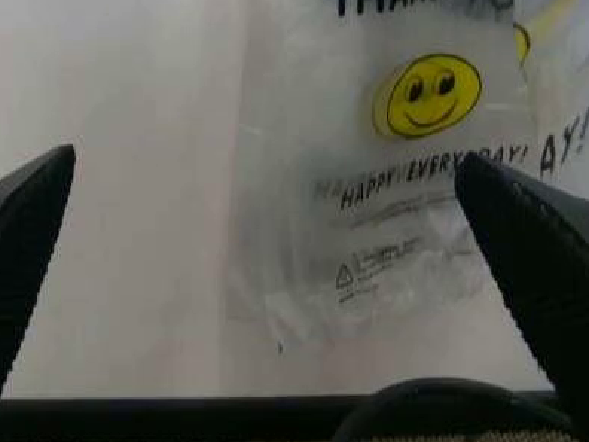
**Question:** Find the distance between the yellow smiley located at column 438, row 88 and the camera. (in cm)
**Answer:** Roughly 46.7 cm.

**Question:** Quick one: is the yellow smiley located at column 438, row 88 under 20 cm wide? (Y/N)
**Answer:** Y

